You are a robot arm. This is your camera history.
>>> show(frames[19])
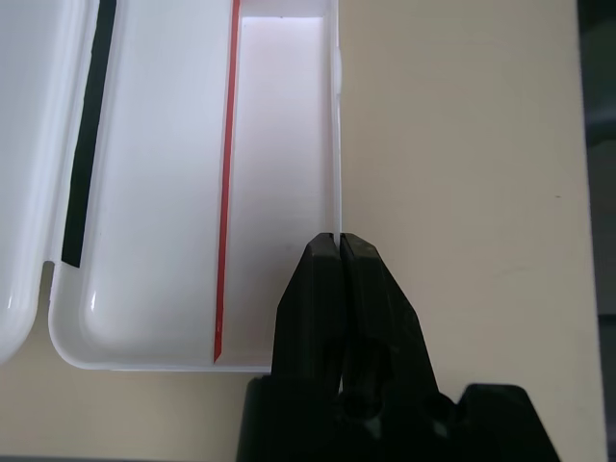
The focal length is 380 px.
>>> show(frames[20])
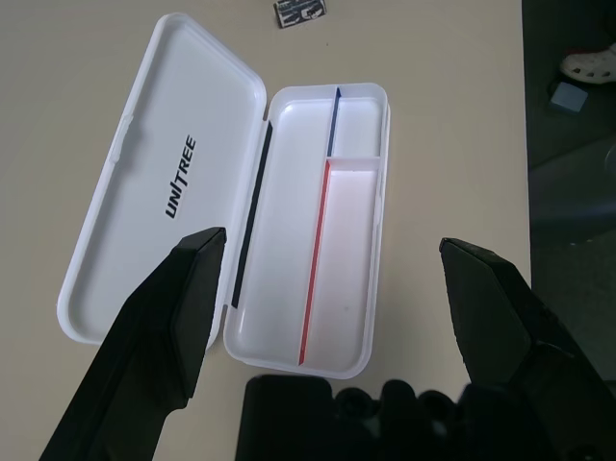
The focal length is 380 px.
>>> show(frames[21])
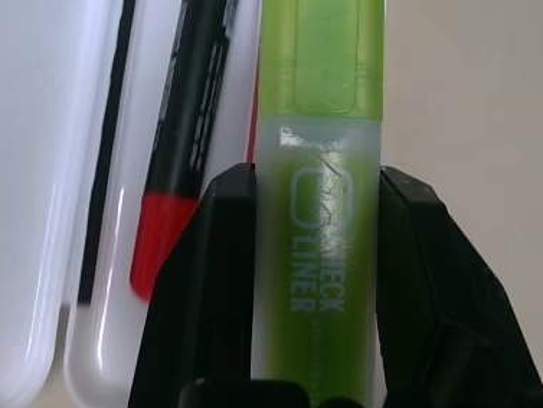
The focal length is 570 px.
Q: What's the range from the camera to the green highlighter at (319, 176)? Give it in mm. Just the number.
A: 107
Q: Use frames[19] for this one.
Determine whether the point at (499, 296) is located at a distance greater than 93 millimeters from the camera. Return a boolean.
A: True
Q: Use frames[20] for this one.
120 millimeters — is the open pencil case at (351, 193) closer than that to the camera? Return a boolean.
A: False
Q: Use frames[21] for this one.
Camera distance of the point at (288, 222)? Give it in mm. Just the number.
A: 108
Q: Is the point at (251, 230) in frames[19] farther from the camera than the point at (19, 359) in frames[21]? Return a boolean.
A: False
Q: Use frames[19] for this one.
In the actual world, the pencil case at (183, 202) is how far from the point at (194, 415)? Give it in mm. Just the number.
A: 70
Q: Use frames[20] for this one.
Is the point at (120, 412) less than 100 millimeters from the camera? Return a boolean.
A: True
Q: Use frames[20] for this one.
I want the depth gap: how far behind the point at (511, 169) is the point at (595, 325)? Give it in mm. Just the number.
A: 522
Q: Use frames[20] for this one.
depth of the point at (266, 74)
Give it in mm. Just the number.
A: 301
